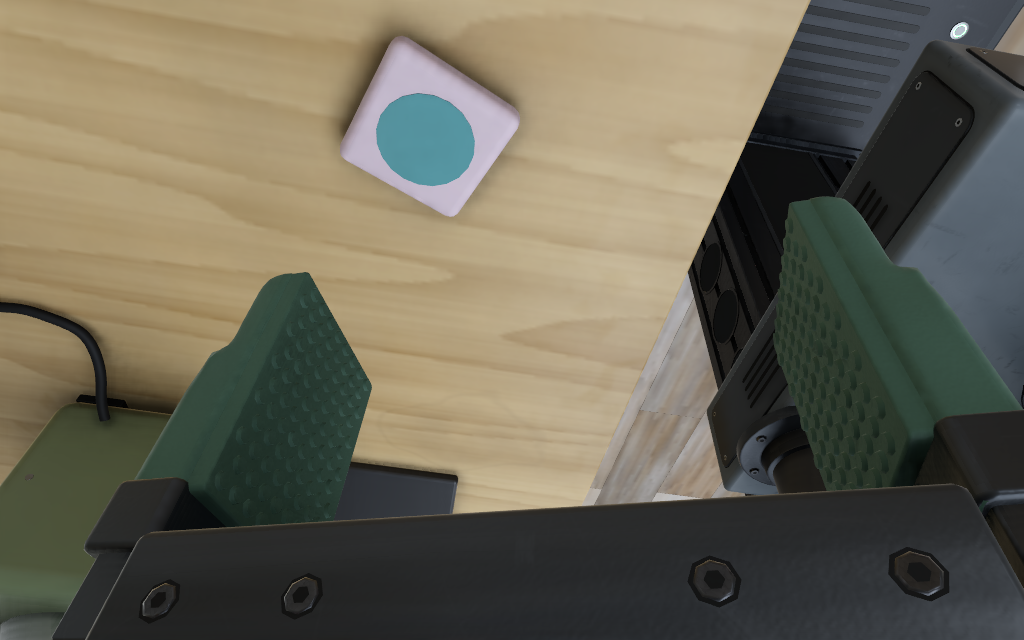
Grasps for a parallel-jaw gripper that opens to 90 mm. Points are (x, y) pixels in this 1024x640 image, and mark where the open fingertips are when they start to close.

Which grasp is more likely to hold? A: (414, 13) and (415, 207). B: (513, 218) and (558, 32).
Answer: A

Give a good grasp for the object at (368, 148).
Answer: [[341, 74], [509, 176]]

